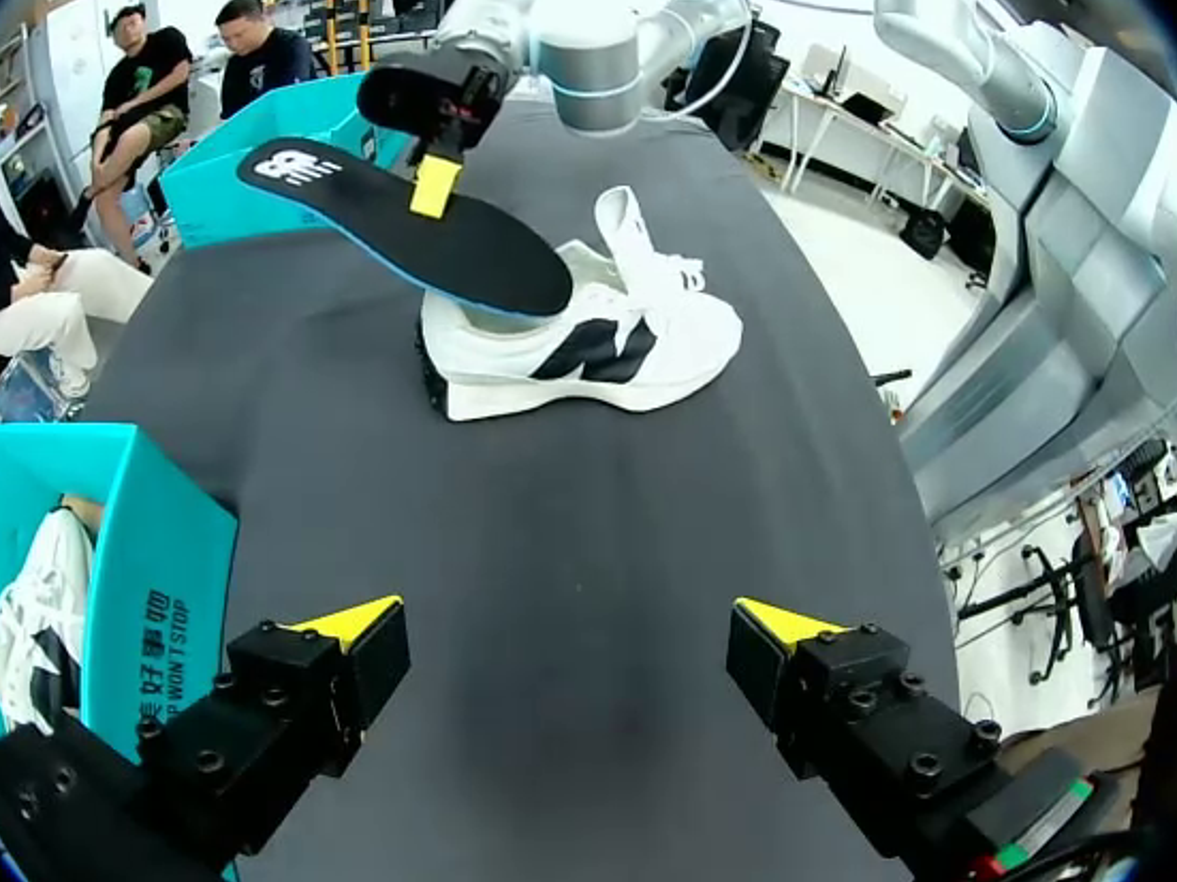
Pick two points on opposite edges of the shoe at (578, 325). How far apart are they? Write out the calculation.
Real size: about 12.4 cm
Endpoints: (575, 242), (582, 395)
Size in the image = sqrt((582 - 575)^2 + (395 - 242)^2) = 153 px
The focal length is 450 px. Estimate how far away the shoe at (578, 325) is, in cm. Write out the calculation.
Distance = focal length * real size / size in the image = 450 * 12.4 / 153 = 36.5 cm
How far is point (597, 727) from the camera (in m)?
0.254
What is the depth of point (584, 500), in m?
0.340
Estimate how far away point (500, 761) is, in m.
0.234
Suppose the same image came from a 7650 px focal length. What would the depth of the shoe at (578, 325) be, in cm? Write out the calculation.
Distance = focal length * real size / size in the image = 7650 * 12.4 / 153 = 620.0 cm
